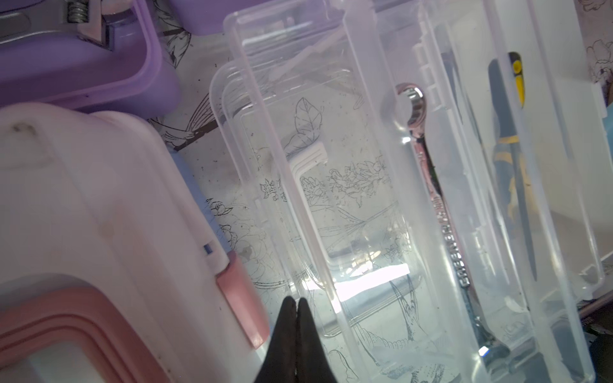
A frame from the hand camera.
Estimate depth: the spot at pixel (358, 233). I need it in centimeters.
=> It's about 23.5 centimeters away.
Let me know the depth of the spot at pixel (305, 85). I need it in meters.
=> Approximately 0.220 meters.
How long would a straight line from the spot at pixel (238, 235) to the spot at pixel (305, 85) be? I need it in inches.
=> Approximately 6.2 inches.
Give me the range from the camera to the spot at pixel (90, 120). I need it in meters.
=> It's roughly 0.092 meters from the lens.
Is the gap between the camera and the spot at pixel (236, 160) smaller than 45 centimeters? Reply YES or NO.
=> YES.
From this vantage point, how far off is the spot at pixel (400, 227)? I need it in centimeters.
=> Estimated at 24.5 centimeters.
